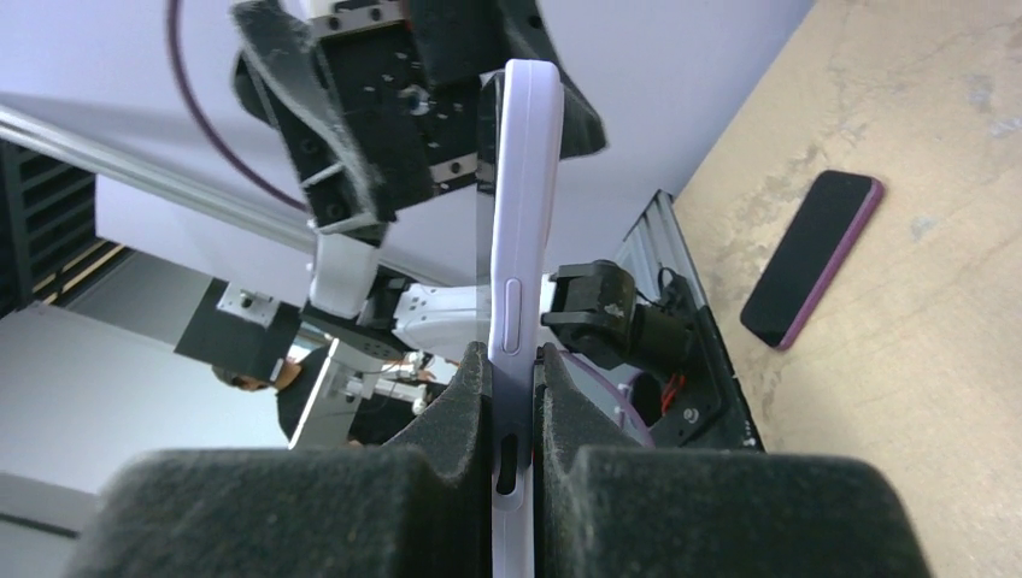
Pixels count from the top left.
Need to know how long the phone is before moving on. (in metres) around 0.145 m
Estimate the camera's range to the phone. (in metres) around 0.398 m
